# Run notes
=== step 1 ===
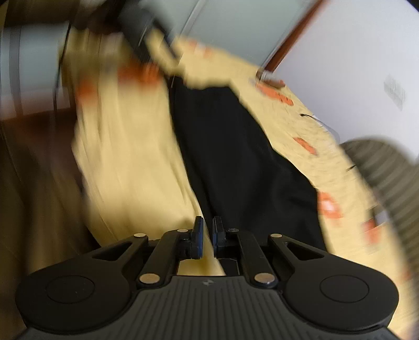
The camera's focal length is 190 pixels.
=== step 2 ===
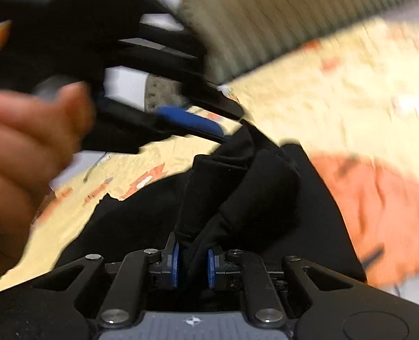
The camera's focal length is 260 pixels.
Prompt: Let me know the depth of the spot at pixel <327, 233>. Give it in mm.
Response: 129 millimeters.

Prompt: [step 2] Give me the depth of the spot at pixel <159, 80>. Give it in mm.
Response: 1169 millimeters.

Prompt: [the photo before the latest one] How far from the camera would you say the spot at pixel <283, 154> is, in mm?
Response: 375 millimeters.

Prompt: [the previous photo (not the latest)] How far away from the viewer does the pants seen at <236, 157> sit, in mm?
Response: 268 millimeters.

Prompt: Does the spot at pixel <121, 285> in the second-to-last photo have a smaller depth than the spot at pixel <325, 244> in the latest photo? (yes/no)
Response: Yes.

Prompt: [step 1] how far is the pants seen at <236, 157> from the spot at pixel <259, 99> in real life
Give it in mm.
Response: 330 millimeters.

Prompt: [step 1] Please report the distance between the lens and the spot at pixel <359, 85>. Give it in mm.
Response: 822 millimeters.

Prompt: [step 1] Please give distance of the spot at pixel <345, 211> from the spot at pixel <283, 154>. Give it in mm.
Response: 218 millimeters.

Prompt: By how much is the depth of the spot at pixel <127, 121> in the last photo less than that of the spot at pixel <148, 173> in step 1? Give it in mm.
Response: 40 millimeters.

